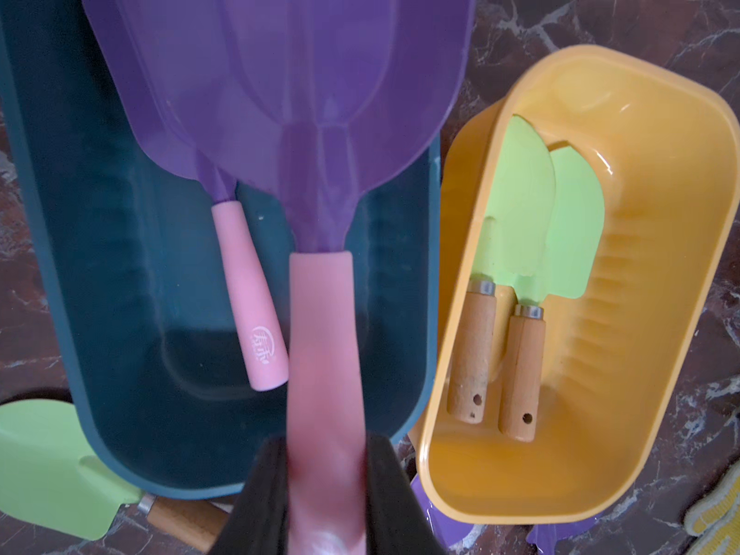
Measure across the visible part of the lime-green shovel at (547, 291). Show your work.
Real size ≈ 19.0 cm
Edge pixels: (507, 435), (585, 160)
Size in the image = √((585 − 507)² + (435 − 160)²) = 286 px
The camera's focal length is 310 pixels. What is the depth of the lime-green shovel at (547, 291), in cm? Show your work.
Distance from the camera = focal length × real size ÷ size in the image = 310 × 19.0 ÷ 286 = 20.6 cm
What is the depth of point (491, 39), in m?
0.201
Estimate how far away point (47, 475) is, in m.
0.194
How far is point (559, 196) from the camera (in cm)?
22.0
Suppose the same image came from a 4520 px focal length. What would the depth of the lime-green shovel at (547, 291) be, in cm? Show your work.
Distance from the camera = focal length × real size ÷ size in the image = 4520 × 19.0 ÷ 286 = 300.3 cm
